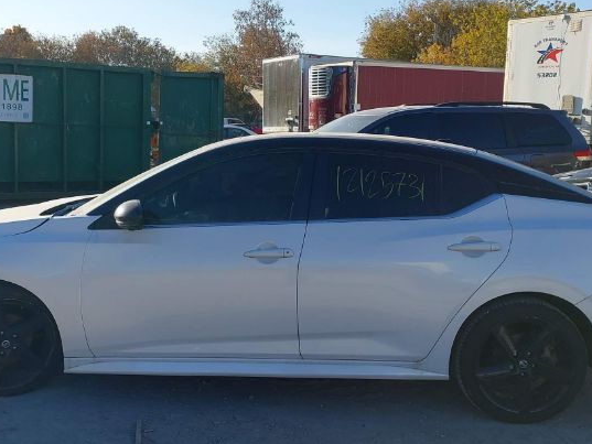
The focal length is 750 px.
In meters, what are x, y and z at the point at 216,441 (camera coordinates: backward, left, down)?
(-4.04, 0.42, 1.17)

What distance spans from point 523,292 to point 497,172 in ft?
2.32

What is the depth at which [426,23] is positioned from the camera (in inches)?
1842

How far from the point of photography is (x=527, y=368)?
4302 mm

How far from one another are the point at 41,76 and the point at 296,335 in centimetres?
1093

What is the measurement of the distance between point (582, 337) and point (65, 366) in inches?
117

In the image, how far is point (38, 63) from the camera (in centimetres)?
1349

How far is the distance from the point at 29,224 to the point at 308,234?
1.68m

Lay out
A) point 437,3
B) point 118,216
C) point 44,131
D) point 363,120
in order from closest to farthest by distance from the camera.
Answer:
point 118,216
point 363,120
point 44,131
point 437,3

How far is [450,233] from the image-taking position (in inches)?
168

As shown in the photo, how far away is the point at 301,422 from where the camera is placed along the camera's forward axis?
432 centimetres

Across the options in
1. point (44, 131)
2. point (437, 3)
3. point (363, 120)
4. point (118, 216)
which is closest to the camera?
point (118, 216)

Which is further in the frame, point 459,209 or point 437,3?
point 437,3

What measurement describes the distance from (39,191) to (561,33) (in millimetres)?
10512

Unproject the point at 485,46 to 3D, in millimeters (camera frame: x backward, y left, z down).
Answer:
(-37403, -9337, -8656)

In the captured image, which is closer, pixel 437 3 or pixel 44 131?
pixel 44 131

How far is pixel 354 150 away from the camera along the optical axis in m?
4.46

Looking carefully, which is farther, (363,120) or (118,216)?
(363,120)

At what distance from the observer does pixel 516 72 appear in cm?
1607

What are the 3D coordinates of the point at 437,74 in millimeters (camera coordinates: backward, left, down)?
(-22965, -4274, -4489)

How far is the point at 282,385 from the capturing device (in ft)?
16.0

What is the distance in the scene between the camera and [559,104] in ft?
49.7

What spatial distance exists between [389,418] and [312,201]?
134 centimetres
